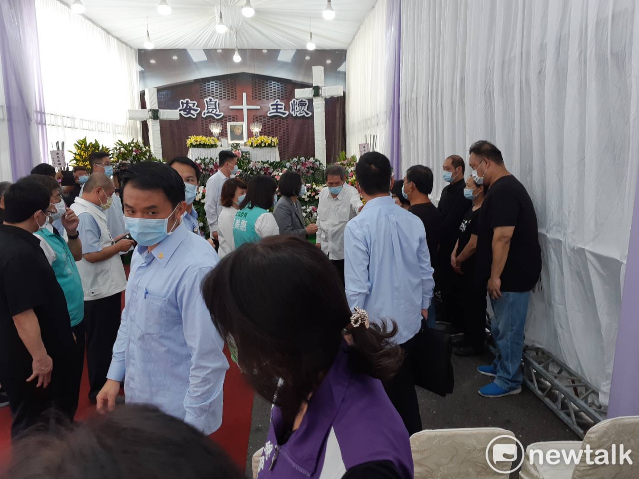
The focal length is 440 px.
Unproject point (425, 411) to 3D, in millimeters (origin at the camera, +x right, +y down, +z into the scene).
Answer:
(698, 1131, 2914)

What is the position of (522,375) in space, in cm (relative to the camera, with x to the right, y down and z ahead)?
(142, 95, 311)

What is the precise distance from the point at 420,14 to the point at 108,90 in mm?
8666

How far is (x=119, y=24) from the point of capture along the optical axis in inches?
422

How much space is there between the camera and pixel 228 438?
8.89 ft

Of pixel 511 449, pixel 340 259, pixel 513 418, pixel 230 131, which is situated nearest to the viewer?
pixel 511 449

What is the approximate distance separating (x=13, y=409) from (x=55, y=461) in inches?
90.3

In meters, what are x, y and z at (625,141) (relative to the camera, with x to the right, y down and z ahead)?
(1.58, -0.51, 2.30)

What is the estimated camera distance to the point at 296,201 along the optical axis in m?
4.44

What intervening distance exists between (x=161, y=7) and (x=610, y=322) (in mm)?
8232

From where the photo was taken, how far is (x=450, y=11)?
469 cm

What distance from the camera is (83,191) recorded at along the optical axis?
3.00 metres

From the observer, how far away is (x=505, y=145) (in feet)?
11.6

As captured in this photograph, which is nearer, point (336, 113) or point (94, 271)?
point (94, 271)

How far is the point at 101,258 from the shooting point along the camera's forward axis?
2906 millimetres

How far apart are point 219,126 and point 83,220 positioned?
11354 mm

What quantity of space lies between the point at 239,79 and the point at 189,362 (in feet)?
44.2

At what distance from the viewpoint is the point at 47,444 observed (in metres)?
0.39

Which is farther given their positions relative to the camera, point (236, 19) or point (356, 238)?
point (236, 19)

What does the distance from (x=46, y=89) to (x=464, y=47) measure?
24.0 feet

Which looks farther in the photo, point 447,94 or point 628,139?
point 447,94

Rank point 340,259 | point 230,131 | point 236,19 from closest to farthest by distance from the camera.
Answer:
1. point 340,259
2. point 236,19
3. point 230,131

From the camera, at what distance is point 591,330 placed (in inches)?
103
